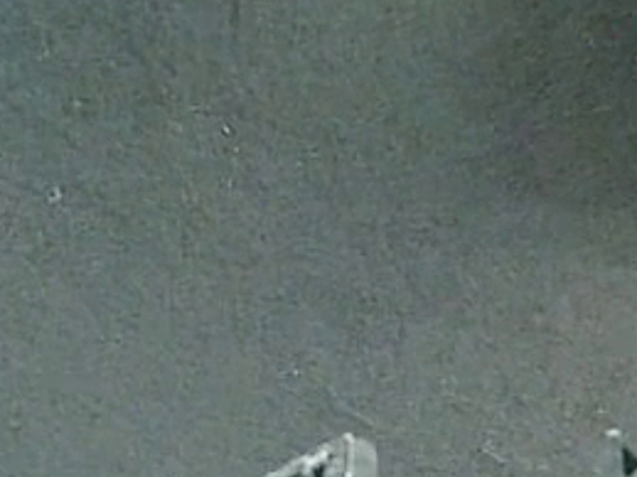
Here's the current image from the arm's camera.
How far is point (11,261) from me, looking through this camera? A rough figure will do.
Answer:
0.27 m
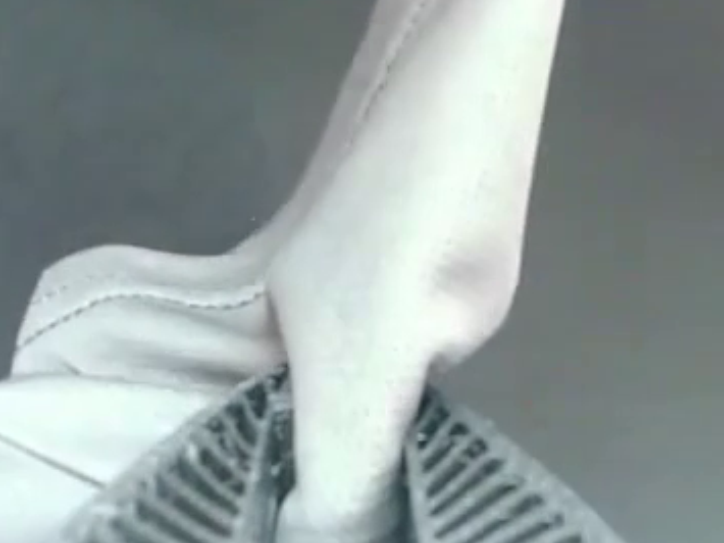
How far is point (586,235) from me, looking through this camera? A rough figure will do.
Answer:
0.28 m
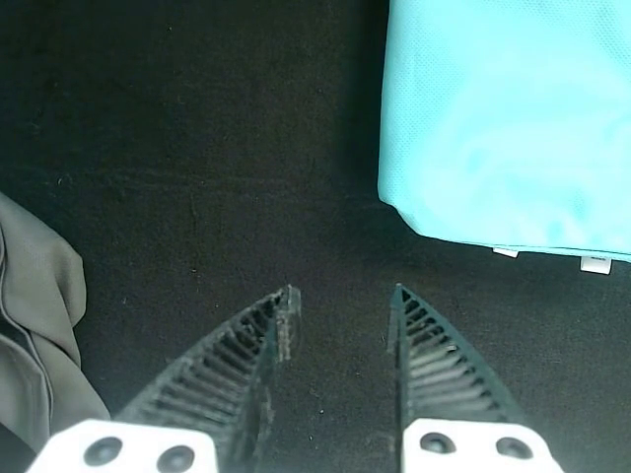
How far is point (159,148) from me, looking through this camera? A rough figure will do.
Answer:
0.26 m
